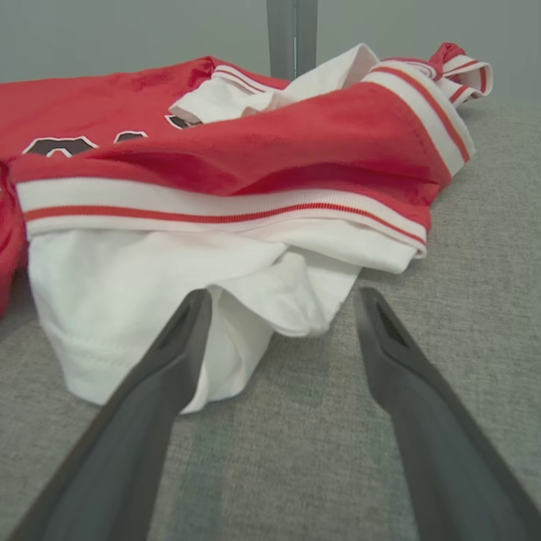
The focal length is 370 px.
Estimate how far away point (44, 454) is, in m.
0.11
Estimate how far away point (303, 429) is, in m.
0.11
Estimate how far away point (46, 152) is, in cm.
22.1
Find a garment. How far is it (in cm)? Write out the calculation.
Pixel: (247, 207)
Endpoints: (40, 315), (465, 126)
Size in pixels = √((465 - 40)² + (315 - 126)²) = 465 px
Actual size ≈ 18.3 cm
Distance from the camera = focal length · actual size / size in pixels = 370 · 18.3 / 465 = 14.6 cm
